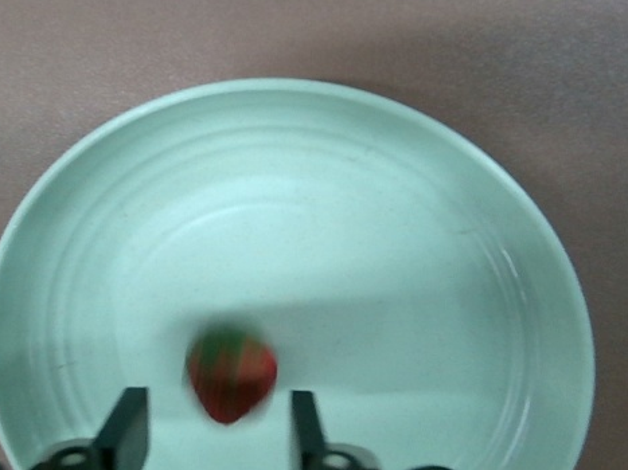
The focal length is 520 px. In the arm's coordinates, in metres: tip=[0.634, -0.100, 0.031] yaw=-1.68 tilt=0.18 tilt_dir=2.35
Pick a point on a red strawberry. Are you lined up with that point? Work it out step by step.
Red strawberry: at (229, 363)
Spot straight below the gripper: (225, 410)
Error right in the image ≈ 0.001 m
Error up in the image ≈ 0.015 m
Image right, in the arm's axes = (cos(yaw), sin(yaw)) = (cos(-1.68), sin(-1.68)) = (-0.109, -0.994)
Image up, in the arm's axes = (-sin(yaw), cos(yaw)) = (0.994, -0.109)
Move = error right × image right + error up × image up = 0.001 × (-0.109, -0.994) + 0.015 × (0.994, -0.109) = (0.015, -0.003) m
New position = tip + move = (0.634, -0.100) + (0.015, -0.003) = (0.649, -0.103) m
Length of the move = √(0.015² + (-0.003)²) = 0.015 m
Lined up (within 0.02 m)? 0.015 < 0.02, so yes
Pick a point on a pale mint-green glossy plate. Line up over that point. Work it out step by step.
Pale mint-green glossy plate: at (316, 211)
Spot straight below the gripper: (225, 410)
Error right in the image ≈ 0.031 m
Error up in the image ≈ 0.068 m
Image right, in the arm's axes = (cos(yaw), sin(yaw)) = (cos(-1.68), sin(-1.68)) = (-0.109, -0.994)
Image up, in the arm's axes = (-sin(yaw), cos(yaw)) = (0.994, -0.109)
Move = error right × image right + error up × image up = 0.031 × (-0.109, -0.994) + 0.068 × (0.994, -0.109) = (0.064, -0.038) m
New position = tip + move = (0.634, -0.100) + (0.064, -0.038) = (0.698, -0.138) m
Length of the move = √(0.064² + (-0.038)²) = 0.074 m
Already lined up (within 0.02 m)? 0.074 ≥ 0.02, so no
